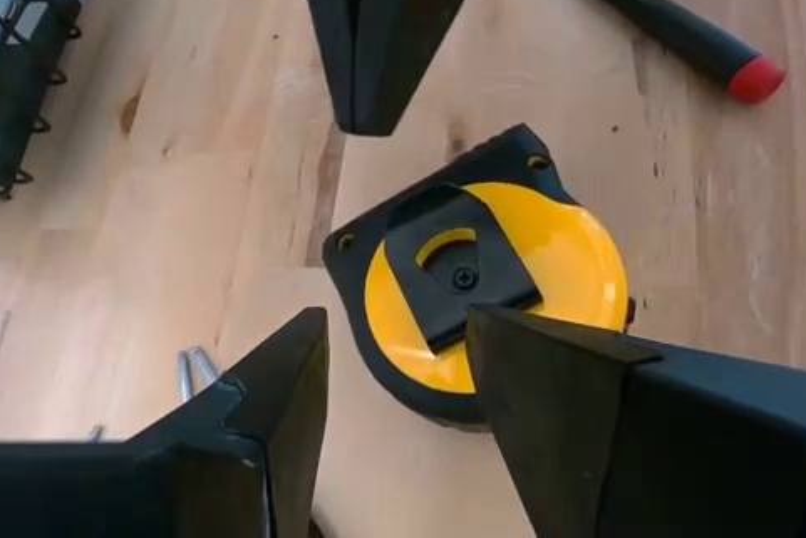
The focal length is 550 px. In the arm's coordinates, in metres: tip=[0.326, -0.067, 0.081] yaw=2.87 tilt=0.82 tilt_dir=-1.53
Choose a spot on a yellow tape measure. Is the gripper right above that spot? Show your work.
Yellow tape measure: at (481, 279)
Where the gripper would land: (436, 371)
Error right in the picture ~ 0.014 m
Error up in the picture ~ 0.023 m
Picture right, in the arm's axes = (cos(yaw), sin(yaw)) = (cos(2.87), sin(2.87)) = (-0.963, 0.268)
Picture up, in the arm's axes = (-sin(yaw), cos(yaw)) = (-0.268, -0.963)
Move = error right * picture right + error up * picture up = 0.014 * (-0.963, 0.268) + 0.023 * (-0.268, -0.963) = (-0.020, -0.018) m
New position = tip + move = (0.326, -0.067) + (-0.020, -0.018) = (0.306, -0.085) m
Distance to move = sqrt((-0.020)**2 + (-0.018)**2) = 0.027 m
Lined up (within 0.02 m)? 0.027 >= 0.02, so no
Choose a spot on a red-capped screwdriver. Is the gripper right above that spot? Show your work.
Red-capped screwdriver: at (657, 19)
Where the gripper would land: (436, 371)
Error right in the picture ~ 0.086 m
Error up in the picture ~ 0.132 m
Picture right, in the arm's axes = (cos(yaw), sin(yaw)) = (cos(2.87), sin(2.87)) = (-0.963, 0.268)
Picture up, in the arm's axes = (-sin(yaw), cos(yaw)) = (-0.268, -0.963)
Move = error right * picture right + error up * picture up = 0.086 * (-0.963, 0.268) + 0.132 * (-0.268, -0.963) = (-0.118, -0.104) m
New position = tip + move = (0.326, -0.067) + (-0.118, -0.104) = (0.208, -0.171) m
Distance to move = sqrt((-0.118)**2 + (-0.104)**2) = 0.157 m
Lined up (within 0.02 m)? 0.157 >= 0.02, so no
